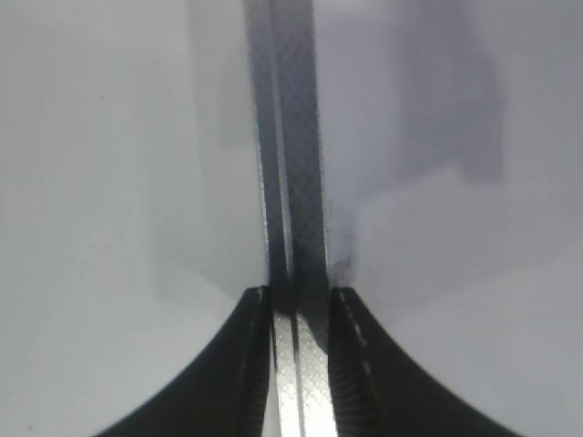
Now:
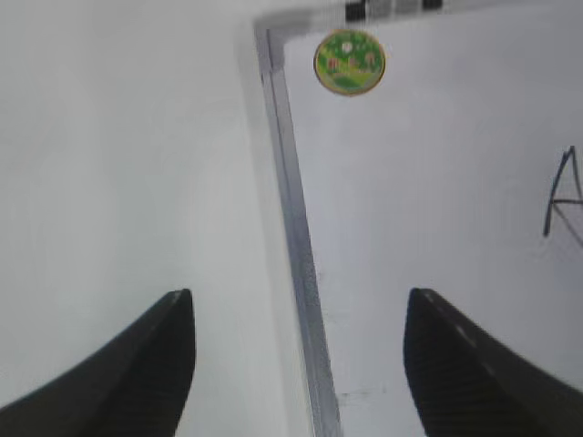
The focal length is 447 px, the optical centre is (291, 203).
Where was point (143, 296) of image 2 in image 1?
out of view
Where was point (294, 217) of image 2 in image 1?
[281, 106]
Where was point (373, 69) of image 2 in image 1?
out of view
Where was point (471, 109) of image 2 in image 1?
out of view
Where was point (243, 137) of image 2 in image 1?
out of view
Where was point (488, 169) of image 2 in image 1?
out of view
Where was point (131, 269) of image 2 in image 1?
out of view
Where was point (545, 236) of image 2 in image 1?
out of view
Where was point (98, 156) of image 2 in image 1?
out of view
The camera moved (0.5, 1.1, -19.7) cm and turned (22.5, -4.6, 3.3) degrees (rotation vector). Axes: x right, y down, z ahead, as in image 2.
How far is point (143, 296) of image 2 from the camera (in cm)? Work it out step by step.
Match in image 1: out of view, so can't triangulate
Depth by eye ≈ 30.7 cm
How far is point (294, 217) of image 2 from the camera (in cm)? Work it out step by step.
Match in image 1: (281, 106)
Lens distortion: small
Without the rotation = (281, 106) rotated by (-22.5, 4.6, -3.3) degrees = (317, 284)
Disparity in y = 284 - 217 = 67 px
Pixels from centre = 284 - 203 = 81 px
Depth = (focal length × move down - pixels from centre × move ahead) / disparity = (447 × 1.1 - 81 × (-19.7)) / 67 = (491.7 - (-1595.7)) / 67 = 2087.4 / 67 = 31.2 cm
